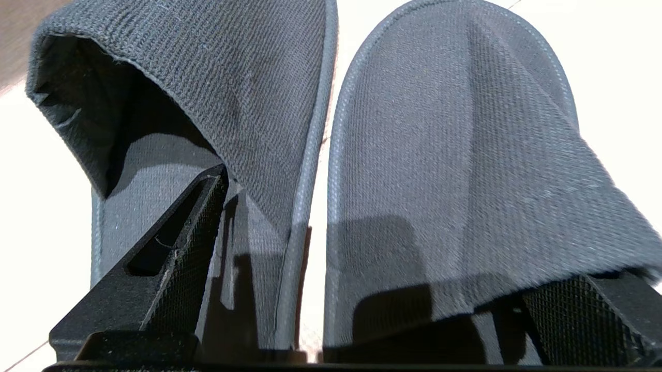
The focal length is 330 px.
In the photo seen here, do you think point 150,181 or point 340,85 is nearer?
point 150,181

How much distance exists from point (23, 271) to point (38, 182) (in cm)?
3.8

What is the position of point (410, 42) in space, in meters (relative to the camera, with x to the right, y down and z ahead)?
(0.033, -0.062, 0.142)

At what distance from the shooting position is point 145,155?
12.9 cm

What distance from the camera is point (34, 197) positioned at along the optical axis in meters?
0.143

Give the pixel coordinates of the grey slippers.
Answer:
(335, 156)

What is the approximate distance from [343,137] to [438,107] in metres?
0.039

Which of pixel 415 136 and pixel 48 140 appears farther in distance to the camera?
pixel 48 140

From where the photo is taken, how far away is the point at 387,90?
139 millimetres

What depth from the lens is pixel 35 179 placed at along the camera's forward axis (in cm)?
14.5

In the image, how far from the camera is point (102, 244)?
0.127m

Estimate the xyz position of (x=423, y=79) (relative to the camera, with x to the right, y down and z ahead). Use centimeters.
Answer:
(3.6, -4.3, 13.4)

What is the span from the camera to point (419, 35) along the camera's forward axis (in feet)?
0.464

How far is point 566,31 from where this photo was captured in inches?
6.49

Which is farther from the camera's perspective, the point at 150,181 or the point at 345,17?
the point at 345,17

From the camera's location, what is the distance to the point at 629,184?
146mm

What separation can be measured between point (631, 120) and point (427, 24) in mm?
105

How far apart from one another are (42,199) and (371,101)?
14.8 centimetres
